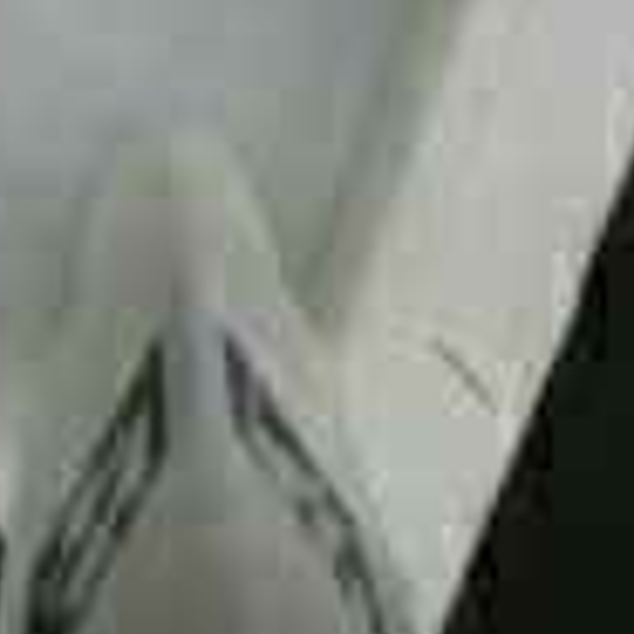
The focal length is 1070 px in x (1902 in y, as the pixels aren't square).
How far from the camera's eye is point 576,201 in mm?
160

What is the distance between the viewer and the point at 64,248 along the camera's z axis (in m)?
0.173

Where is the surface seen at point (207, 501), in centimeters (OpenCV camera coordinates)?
(-0.9, 0.8, 8.4)

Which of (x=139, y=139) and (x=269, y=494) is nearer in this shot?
(x=269, y=494)

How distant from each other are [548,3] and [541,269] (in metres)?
0.022

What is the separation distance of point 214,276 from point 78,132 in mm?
76

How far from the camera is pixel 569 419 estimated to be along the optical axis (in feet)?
0.640

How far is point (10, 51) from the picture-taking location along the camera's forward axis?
0.167 meters

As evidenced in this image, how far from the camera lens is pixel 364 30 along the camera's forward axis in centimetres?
17.6

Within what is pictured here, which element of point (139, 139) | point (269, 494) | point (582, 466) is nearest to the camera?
point (269, 494)

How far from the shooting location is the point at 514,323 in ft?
0.532

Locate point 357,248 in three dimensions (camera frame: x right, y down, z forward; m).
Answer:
(0.006, -0.006, 0.164)

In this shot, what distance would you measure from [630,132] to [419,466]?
41 mm

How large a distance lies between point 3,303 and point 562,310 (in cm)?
8.8

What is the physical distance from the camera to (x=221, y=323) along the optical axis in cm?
9.3

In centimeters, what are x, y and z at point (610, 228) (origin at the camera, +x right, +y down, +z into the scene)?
(5.0, -0.9, 19.1)

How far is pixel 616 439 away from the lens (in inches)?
7.77

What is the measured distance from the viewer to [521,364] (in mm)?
163

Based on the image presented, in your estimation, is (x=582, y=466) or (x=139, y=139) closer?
(x=139, y=139)

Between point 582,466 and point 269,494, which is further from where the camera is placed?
point 582,466

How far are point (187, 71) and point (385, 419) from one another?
1.77 inches

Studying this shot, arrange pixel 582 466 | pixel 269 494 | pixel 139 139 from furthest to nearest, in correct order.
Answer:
pixel 582 466, pixel 139 139, pixel 269 494
